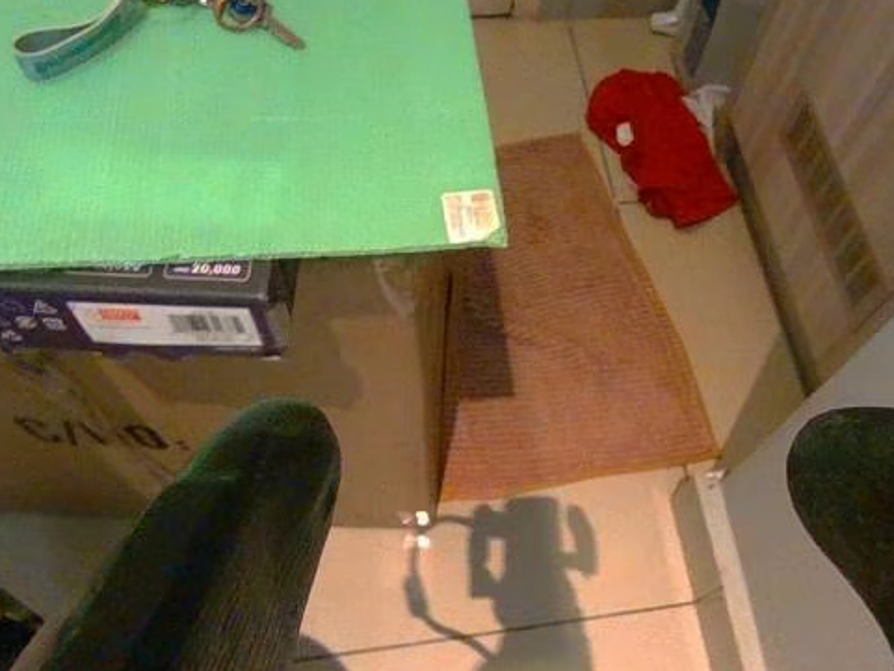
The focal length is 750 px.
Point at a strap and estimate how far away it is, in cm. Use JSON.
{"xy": [45, 52], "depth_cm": 34.5}
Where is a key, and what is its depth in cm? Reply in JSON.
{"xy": [240, 10], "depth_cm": 37.9}
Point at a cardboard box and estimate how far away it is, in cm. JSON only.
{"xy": [28, 430], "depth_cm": 58.4}
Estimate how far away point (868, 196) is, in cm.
70.3
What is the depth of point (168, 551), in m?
0.066
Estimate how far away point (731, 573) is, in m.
0.722
